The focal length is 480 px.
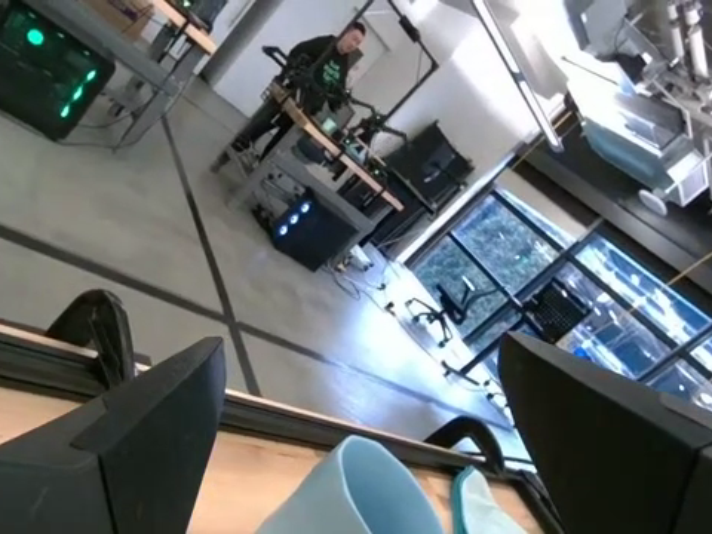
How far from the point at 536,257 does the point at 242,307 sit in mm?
3809

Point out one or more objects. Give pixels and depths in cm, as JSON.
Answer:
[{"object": "blue mug", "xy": [383, 487], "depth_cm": 30.5}]

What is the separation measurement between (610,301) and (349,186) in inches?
116.22

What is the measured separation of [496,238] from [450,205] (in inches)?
25.32

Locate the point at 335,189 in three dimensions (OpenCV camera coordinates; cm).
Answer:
(-17.0, -62.1, 385.6)

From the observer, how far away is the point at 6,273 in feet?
4.819

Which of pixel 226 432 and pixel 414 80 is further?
pixel 414 80

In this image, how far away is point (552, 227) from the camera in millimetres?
5441

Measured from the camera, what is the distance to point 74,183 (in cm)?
218.9

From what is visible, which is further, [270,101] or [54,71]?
[270,101]

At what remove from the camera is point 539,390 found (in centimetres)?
9.3

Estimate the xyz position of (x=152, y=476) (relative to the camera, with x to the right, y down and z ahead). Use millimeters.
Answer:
(-30, 31, 68)

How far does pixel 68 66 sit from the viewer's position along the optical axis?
2.241m

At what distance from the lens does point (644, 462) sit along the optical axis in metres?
0.068

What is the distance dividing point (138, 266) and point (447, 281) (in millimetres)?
4163

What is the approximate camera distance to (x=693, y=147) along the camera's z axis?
14.853 feet

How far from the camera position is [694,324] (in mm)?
4578

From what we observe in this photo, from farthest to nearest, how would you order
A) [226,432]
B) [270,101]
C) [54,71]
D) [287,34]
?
1. [287,34]
2. [270,101]
3. [54,71]
4. [226,432]
